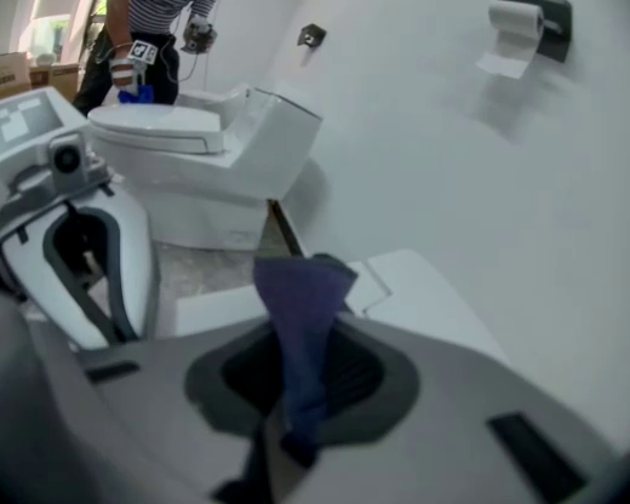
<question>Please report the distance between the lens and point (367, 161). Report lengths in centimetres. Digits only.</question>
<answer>52.8</answer>
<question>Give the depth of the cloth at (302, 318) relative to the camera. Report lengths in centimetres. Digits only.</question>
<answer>8.8</answer>
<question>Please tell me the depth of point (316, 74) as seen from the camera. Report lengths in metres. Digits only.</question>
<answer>0.692</answer>
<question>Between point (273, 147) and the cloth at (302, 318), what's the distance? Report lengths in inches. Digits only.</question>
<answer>19.5</answer>
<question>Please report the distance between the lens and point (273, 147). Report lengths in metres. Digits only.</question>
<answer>0.448</answer>
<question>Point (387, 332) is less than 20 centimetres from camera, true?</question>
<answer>Yes.</answer>
